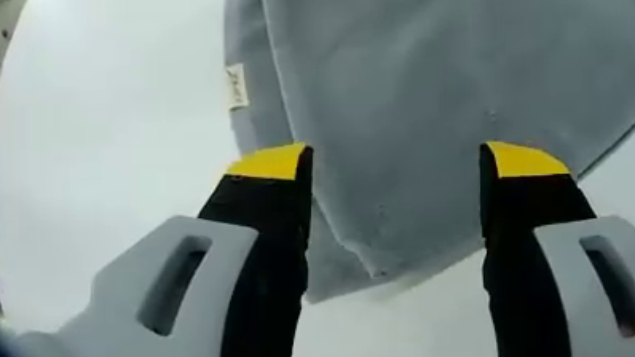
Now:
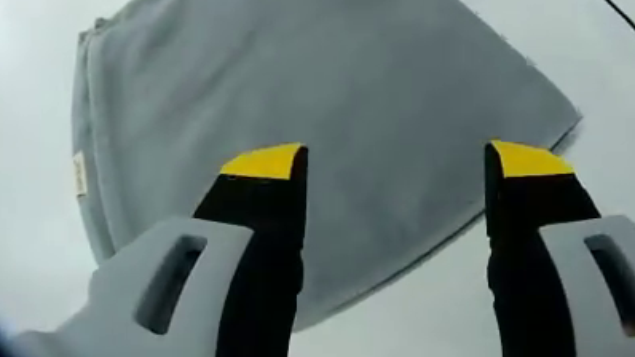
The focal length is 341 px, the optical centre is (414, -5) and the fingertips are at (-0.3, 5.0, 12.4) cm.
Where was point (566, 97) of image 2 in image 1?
out of view
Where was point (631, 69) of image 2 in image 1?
out of view
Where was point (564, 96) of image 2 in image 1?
out of view
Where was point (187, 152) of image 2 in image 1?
[386, 68]
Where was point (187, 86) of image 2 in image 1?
[388, 5]
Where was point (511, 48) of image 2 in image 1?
out of view
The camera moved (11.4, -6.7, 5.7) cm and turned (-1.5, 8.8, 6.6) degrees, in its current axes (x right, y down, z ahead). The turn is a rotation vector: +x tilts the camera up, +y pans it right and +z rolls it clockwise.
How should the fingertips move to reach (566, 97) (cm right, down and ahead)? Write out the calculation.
Match in image 1: out of view, so can't triangulate
Depth by eye ≈ 21.7 cm
Right of the camera ≈ 10.8 cm
Down from the camera ≈ 7.3 cm
From the fingertips = (right, down, depth) - fingertips = (10.8, 7.3, 21.7) - (-0.3, 5.0, 12.4) = (11.1, 2.3, 9.3) cm
Between the fingers? no
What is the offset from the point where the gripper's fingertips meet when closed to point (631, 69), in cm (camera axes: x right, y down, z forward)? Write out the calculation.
Match in image 1: out of view, so can't triangulate
Depth by eye ≈ 25.1 cm
Right of the camera ≈ 19.1 cm
Down from the camera ≈ 6.5 cm
From the fingertips = (right, down, depth) - fingertips = (19.1, 6.5, 25.1) - (-0.3, 5.0, 12.4) = (19.4, 1.5, 12.7) cm
Between the fingers? no
